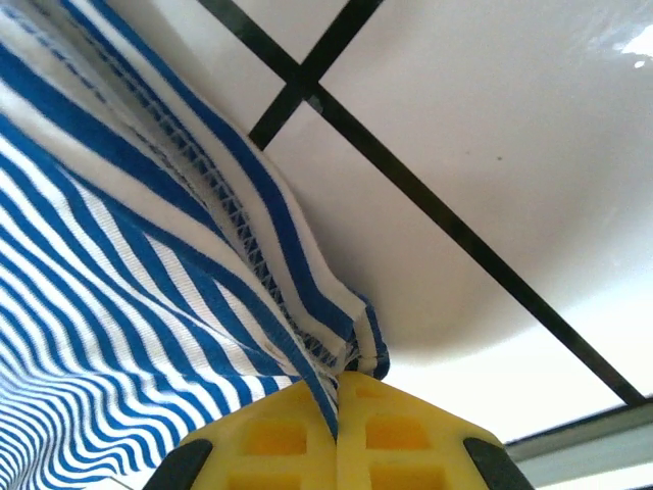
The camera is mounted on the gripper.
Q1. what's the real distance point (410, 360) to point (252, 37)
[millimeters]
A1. Around 77 mm.

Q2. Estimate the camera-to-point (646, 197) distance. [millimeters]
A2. Around 65 mm.

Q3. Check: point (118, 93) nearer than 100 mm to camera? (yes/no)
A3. Yes.

